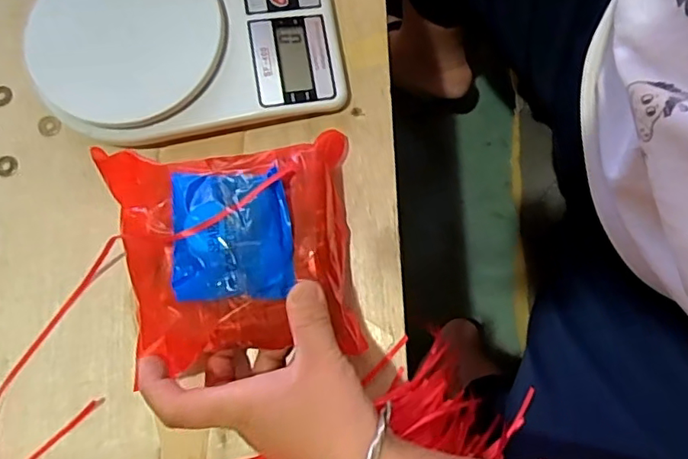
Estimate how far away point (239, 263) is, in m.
0.306
